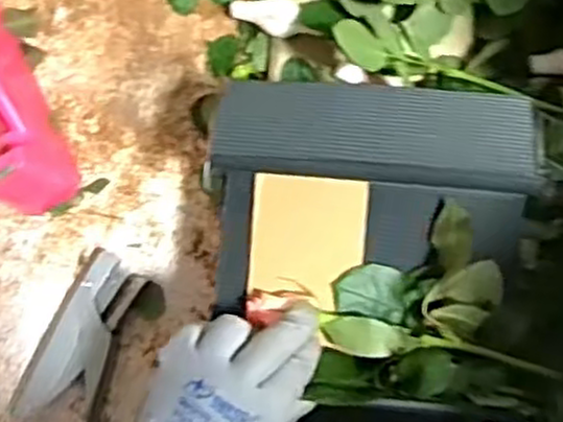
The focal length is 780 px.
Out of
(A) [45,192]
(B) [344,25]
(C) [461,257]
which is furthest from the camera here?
(A) [45,192]

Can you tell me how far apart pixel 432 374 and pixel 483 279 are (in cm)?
7.9

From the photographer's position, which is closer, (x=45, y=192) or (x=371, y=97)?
(x=371, y=97)

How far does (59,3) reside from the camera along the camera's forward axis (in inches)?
27.28

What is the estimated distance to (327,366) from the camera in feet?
1.746

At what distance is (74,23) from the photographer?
69.2 centimetres

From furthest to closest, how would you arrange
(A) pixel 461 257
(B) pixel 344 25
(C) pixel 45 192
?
1. (C) pixel 45 192
2. (B) pixel 344 25
3. (A) pixel 461 257

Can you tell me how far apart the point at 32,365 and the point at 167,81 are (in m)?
0.268

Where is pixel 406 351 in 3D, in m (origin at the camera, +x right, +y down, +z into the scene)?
(0.081, 0.090, 0.515)

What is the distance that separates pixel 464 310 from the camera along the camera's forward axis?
1.690ft

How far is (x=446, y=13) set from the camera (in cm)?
65.0

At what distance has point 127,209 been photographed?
0.686 metres

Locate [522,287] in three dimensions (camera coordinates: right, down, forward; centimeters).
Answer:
(16.6, 5.2, 54.2)

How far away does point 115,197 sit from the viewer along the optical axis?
0.686m

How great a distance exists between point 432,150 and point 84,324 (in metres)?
0.325

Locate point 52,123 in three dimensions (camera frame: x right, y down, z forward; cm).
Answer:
(-20.3, -7.8, 68.4)

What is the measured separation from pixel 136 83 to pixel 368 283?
0.287 meters

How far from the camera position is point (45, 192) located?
663 mm

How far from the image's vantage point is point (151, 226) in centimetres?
68.3

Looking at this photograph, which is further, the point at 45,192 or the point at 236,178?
the point at 45,192

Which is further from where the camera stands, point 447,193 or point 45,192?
point 45,192

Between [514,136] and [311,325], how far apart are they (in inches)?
7.13

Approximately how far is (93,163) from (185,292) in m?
0.141
